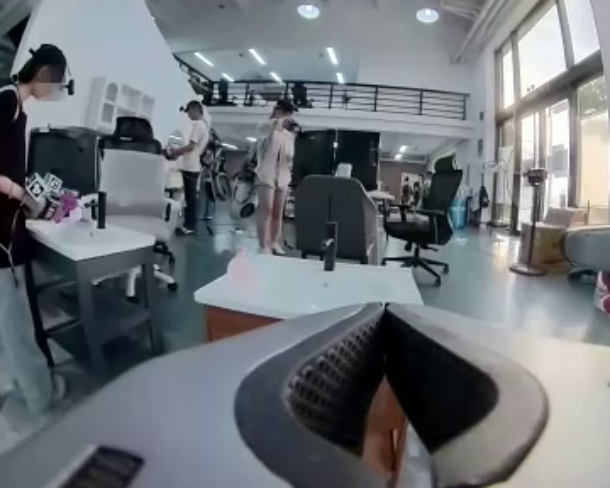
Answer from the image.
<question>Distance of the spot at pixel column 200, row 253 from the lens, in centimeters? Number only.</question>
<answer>272.9</answer>
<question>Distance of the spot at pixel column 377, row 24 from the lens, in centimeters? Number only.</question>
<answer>510.5</answer>
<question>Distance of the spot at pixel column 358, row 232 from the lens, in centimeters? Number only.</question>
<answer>129.4</answer>
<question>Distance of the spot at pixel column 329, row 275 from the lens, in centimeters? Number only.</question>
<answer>94.2</answer>
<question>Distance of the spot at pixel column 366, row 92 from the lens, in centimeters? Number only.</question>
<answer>582.3</answer>
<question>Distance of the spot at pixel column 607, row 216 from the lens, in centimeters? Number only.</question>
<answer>156.3</answer>
